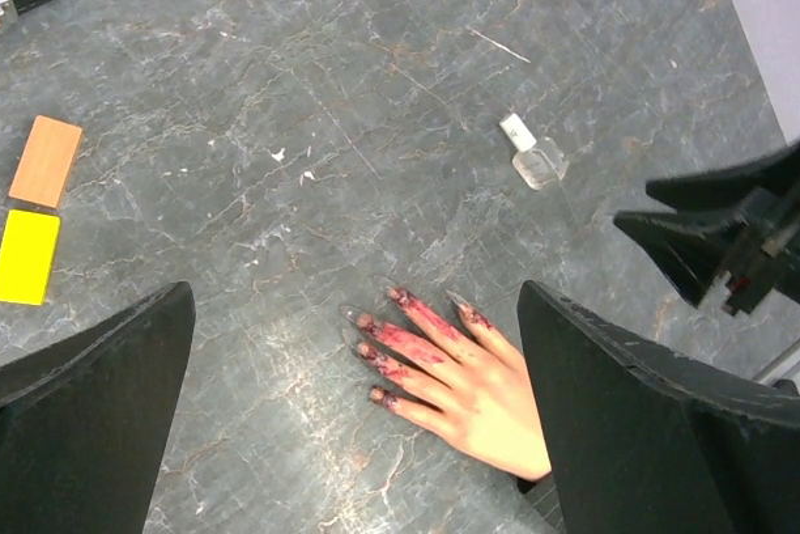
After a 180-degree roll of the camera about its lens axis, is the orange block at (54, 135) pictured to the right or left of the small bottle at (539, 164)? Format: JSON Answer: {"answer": "right"}
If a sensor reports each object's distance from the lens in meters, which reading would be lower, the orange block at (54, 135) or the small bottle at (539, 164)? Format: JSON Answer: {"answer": "the orange block"}
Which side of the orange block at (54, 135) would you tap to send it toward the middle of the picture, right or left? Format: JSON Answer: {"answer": "left"}
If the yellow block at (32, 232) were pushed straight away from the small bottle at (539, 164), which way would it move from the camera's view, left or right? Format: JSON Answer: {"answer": "left"}
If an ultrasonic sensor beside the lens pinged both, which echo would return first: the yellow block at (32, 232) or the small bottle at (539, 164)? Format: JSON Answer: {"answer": "the yellow block"}
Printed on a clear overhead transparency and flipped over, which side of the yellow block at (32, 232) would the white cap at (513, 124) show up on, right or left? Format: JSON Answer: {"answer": "left"}
